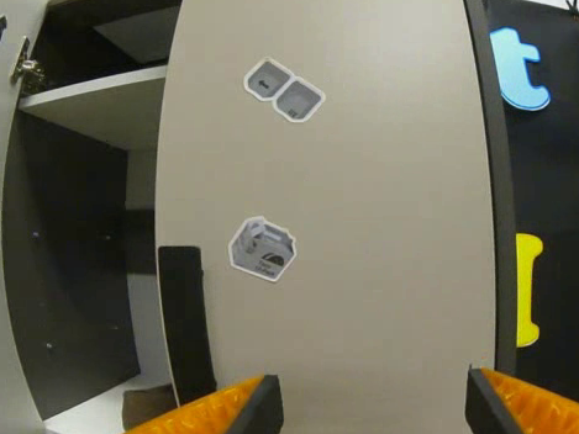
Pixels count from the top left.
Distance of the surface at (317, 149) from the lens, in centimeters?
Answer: 27.1 cm.
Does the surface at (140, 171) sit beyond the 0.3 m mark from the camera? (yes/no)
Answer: Yes.
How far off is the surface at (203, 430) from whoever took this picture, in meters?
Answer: 0.108 m.
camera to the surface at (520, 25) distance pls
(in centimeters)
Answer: 80.7 cm.
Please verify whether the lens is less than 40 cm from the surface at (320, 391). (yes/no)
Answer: Yes.
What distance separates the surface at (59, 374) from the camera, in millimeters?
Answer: 410 mm.
